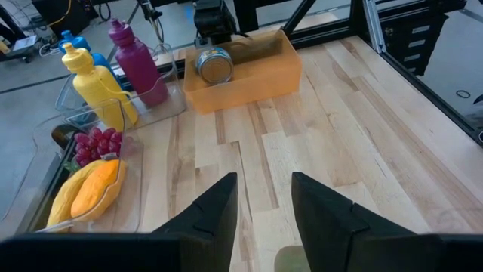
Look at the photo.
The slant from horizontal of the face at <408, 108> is 0°.
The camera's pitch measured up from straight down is 45°.
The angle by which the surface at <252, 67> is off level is 1°.
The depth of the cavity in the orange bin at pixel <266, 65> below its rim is 5.9 cm.
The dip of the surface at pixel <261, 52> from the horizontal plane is 80°.
